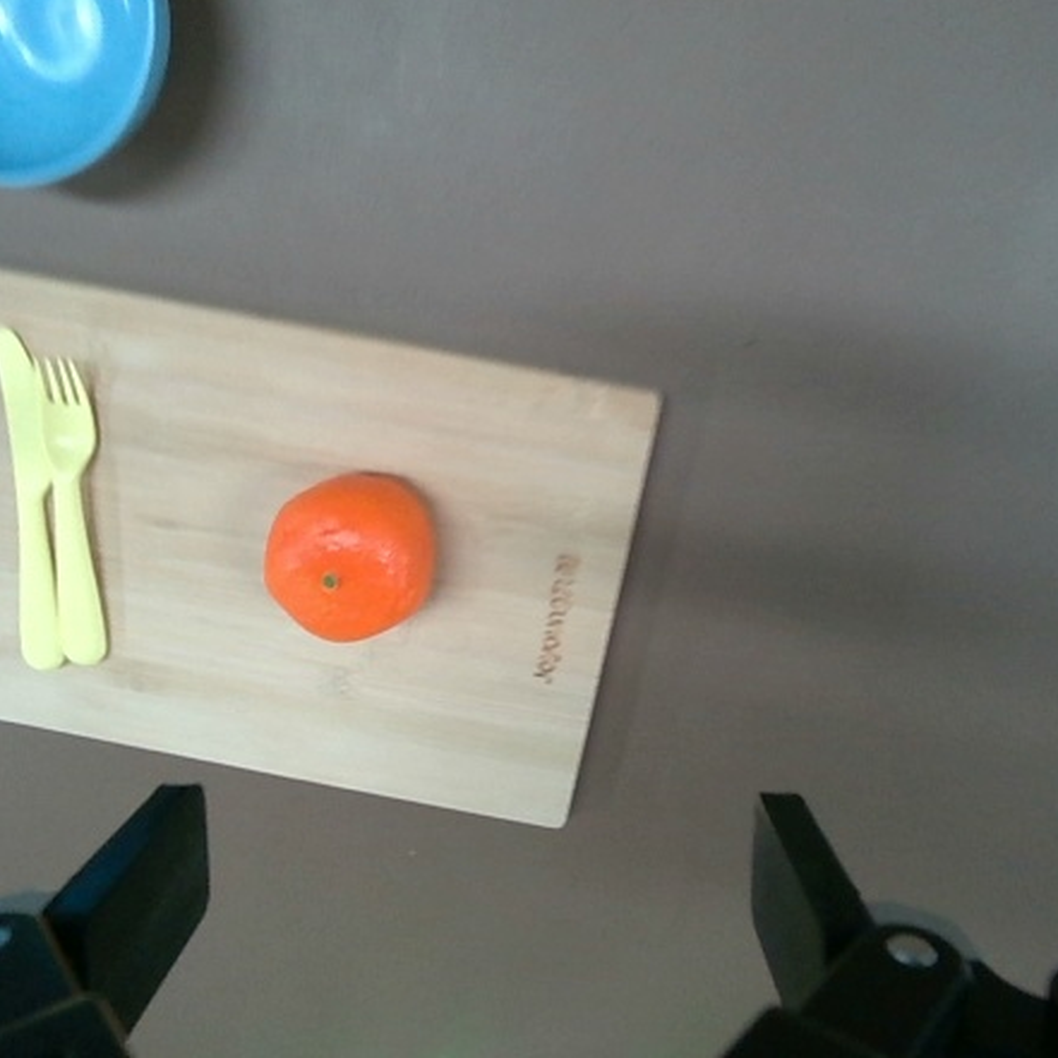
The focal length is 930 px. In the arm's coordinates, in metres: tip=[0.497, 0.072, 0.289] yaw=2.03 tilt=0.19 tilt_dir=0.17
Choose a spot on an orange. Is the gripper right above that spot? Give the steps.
Orange: at (353, 540)
Where the gripper would land: (550, 466)
Error right in the image ≈ -0.081 m
Error up in the image ≈ -0.019 m
Image right, in the arm's axes = (cos(yaw), sin(yaw)) = (cos(2.03), sin(2.03)) = (-0.443, 0.896)
Image up, in the arm's axes = (-sin(yaw), cos(yaw)) = (-0.896, -0.443)
Move = error right × image right + error up × image up = -0.081 × (-0.443, 0.896) + (-0.019) × (-0.896, -0.443) = (0.053, -0.064) m
Goal = tip + move = (0.497, 0.072) + (0.053, -0.064) = (0.550, 0.008) m
Distance to move = √(0.053² + (-0.064)²) = 0.083 m
Lined up (within 0.02 m)? 0.083 ≥ 0.02, so no
